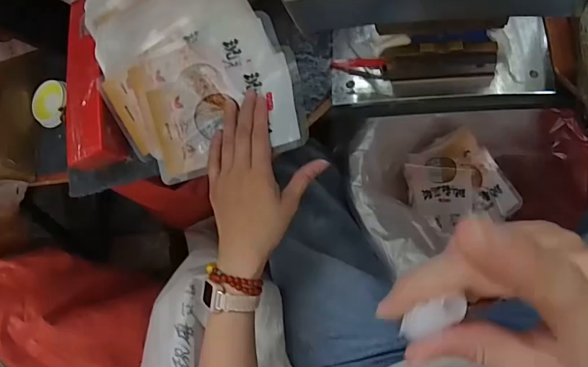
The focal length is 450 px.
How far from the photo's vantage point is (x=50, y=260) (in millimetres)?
594

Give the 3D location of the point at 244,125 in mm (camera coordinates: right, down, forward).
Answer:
(-50, -58, 443)

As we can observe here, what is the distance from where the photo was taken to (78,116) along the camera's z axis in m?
0.473

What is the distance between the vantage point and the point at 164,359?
533 millimetres

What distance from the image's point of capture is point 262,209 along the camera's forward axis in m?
0.423

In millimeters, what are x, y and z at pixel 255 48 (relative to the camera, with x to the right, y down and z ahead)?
(-43, -139, 446)

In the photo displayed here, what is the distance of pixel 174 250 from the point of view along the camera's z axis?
1255mm

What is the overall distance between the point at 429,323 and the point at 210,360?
309mm

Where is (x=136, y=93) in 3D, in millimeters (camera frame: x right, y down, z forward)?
(-173, -96, 454)

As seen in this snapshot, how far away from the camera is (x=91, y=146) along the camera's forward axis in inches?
18.22

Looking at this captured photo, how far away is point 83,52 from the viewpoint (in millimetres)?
484

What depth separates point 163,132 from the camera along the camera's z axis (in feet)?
1.536

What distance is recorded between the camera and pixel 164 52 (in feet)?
1.461
